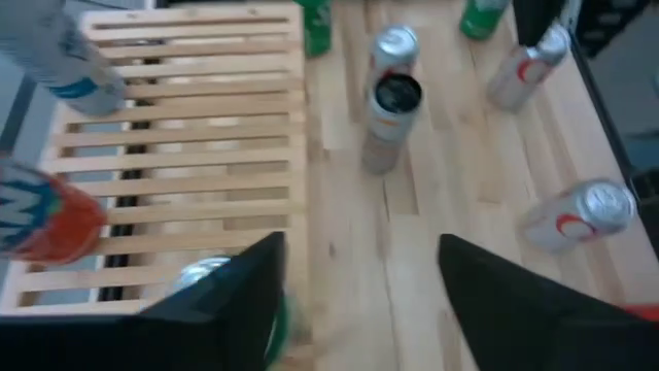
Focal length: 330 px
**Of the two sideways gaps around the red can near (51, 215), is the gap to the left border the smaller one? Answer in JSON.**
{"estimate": "yes"}

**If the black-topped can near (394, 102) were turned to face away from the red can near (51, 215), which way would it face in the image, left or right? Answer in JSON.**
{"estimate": "right"}

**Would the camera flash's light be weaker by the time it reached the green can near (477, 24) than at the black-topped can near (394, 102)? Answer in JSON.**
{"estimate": "yes"}

